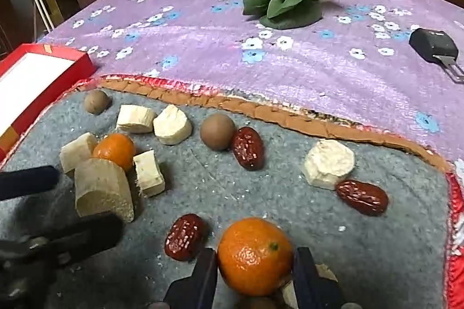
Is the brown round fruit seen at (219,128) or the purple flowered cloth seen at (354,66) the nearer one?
brown round fruit
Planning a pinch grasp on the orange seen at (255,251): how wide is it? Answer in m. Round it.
0.03
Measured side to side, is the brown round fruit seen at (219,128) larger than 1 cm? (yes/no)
Yes.
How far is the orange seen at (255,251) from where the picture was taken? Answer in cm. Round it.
11
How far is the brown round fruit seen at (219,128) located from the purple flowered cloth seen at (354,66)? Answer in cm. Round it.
15
